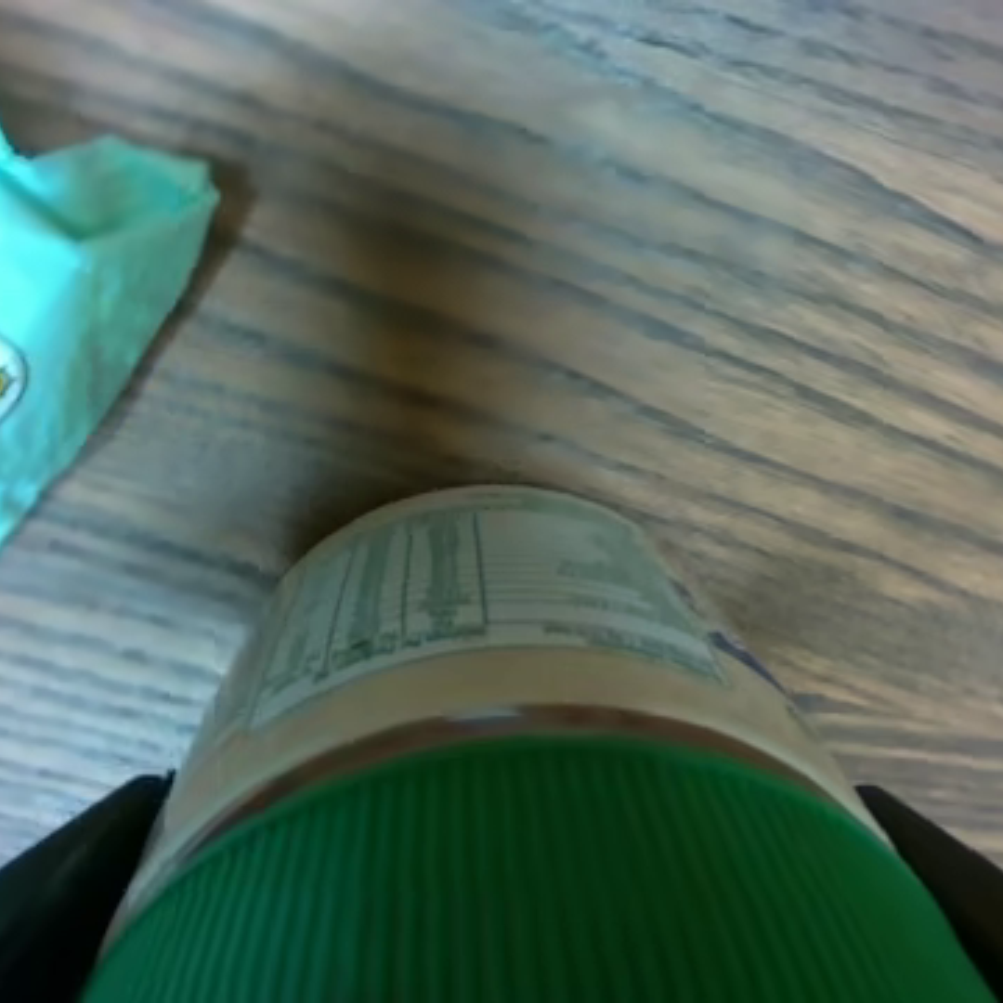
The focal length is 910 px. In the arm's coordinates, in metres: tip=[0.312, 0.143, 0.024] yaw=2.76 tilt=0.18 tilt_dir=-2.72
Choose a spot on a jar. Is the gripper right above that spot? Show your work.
Jar: at (469, 614)
Spot straight below the gripper: (490, 685)
Error right in the picture ≈ -0.005 m
Error up in the picture ≈ 0.029 m
Picture right, in the arm's axes = (cos(yaw), sin(yaw)) = (cos(2.76), sin(2.76)) = (-0.928, 0.372)
Picture up, in the arm's axes = (-sin(yaw), cos(yaw)) = (-0.372, -0.928)
Move = error right * picture right + error up * picture up = -0.005 * (-0.928, 0.372) + 0.029 * (-0.372, -0.928) = (-0.006, -0.029) m
New position = tip + move = (0.312, 0.143) + (-0.006, -0.029) = (0.306, 0.114) m
Length of the move = sqrt((-0.006)^2 + (-0.029)^2) = 0.030 m
Lined up (within 0.02 m)? 0.030 >= 0.02, so no
